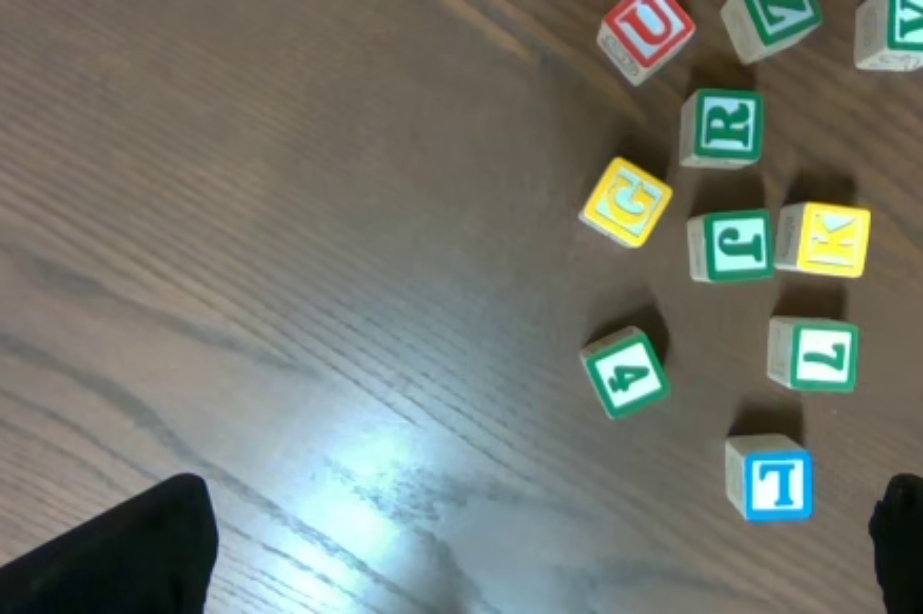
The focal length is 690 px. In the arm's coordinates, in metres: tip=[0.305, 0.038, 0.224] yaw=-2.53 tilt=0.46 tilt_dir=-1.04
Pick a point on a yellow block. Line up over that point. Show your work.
Yellow block: at (629, 198)
Going straight down, the gripper lands at: (517, 343)
Offset right in the image ≈ 0.048 m
Offset up in the image ≈ 0.067 m
Image right, in the arm's axes = (cos(yaw), sin(yaw)) = (cos(-2.53), sin(-2.53)) = (-0.819, -0.574)
Image up, in the arm's axes = (-sin(yaw), cos(yaw)) = (0.574, -0.819)
Move = offset right × image right + offset up × image up = 0.048 × (-0.819, -0.574) + 0.067 × (0.574, -0.819) = (-0.001, -0.082) m
Goal = tip + move = (0.305, 0.038) + (-0.001, -0.082) = (0.304, -0.044) m
Distance to move = √((-0.001)² + (-0.082)²) = 0.082 m
Lined up to begin with (within 0.02 m)? 0.082 ≥ 0.02, so no
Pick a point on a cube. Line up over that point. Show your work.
Cube: at (770, 11)
Going straight down, the gripper lands at: (517, 343)
Offset right in the image ≈ 0.108 m
Offset up in the image ≈ 0.149 m
Image right, in the arm's axes = (cos(yaw), sin(yaw)) = (cos(-2.53), sin(-2.53)) = (-0.819, -0.574)
Image up, in the arm's axes = (-sin(yaw), cos(yaw)) = (0.574, -0.819)
Move = offset right × image right + offset up × image up = 0.108 × (-0.819, -0.574) + 0.149 × (0.574, -0.819) = (-0.003, -0.184) m
Goal = tip + move = (0.305, 0.038) + (-0.003, -0.184) = (0.302, -0.146) m
Distance to move = √((-0.003)² + (-0.184)²) = 0.184 m
Lined up to begin with (within 0.02 m)? 0.184 ≥ 0.02, so no
